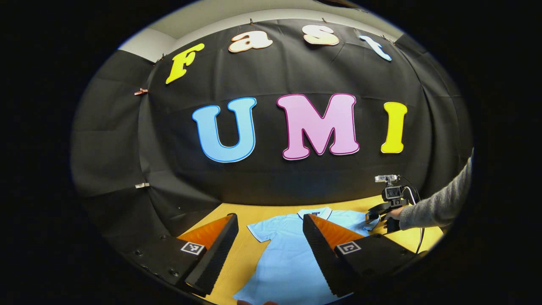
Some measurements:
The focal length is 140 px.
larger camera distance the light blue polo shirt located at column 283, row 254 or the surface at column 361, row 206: The surface at column 361, row 206.
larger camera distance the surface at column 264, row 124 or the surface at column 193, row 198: The surface at column 193, row 198.
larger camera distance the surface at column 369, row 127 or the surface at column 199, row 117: The surface at column 199, row 117.
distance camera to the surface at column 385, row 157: 0.502 metres.
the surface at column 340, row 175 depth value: 0.578 metres.
